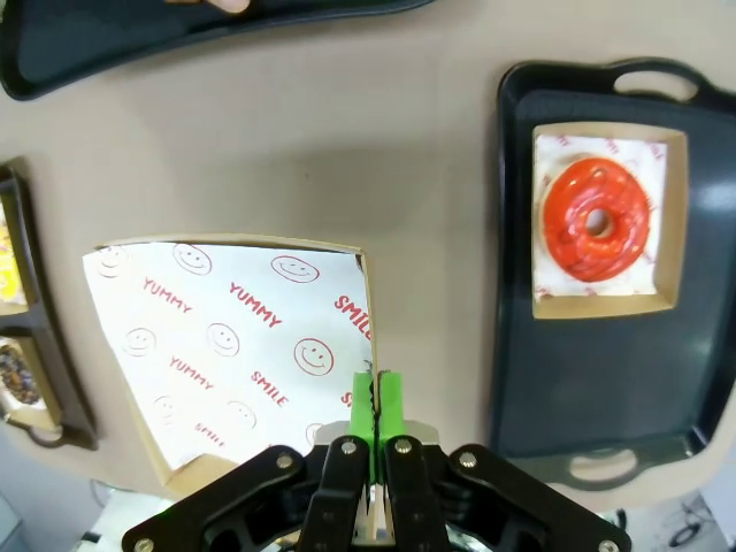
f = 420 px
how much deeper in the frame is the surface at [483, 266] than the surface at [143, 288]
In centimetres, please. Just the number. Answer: 17.7
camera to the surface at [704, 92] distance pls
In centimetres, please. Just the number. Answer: 24.0
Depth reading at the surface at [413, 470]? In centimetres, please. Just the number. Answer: 9.1
